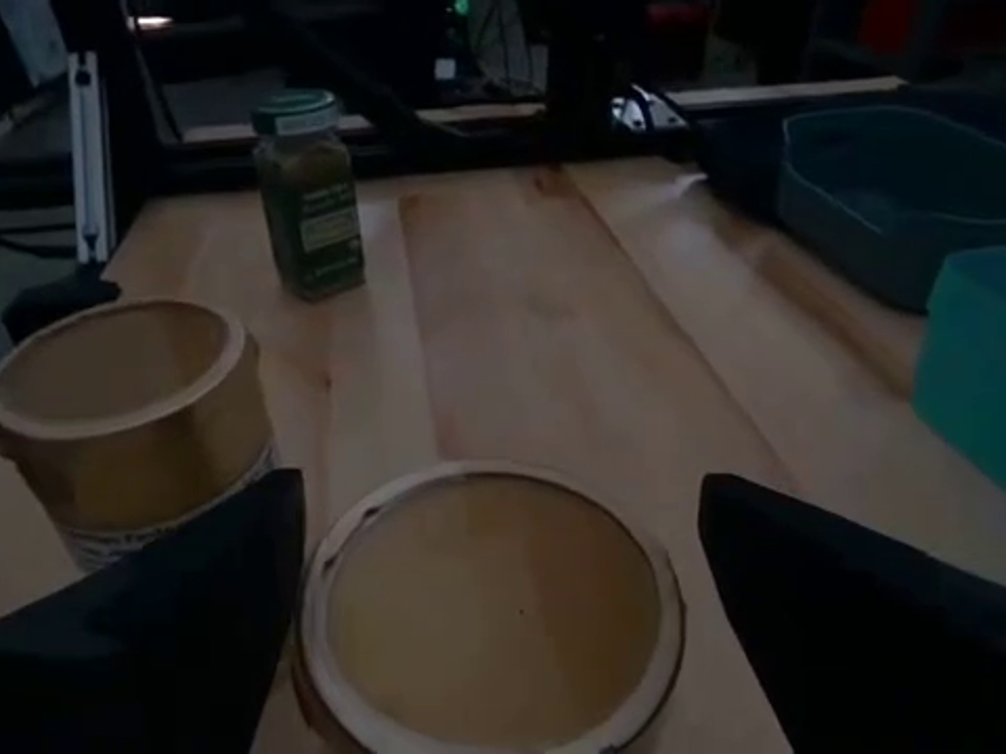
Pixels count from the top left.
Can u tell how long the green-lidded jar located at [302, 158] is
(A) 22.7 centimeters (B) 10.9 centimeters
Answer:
B
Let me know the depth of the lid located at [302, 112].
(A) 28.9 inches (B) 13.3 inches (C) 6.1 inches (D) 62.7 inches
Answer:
B
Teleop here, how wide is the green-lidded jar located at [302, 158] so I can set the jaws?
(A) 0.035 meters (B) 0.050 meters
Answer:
B
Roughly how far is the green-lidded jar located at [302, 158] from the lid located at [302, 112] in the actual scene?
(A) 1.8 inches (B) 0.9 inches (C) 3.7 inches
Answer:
B
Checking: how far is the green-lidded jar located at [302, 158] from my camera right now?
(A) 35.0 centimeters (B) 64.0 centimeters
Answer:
A
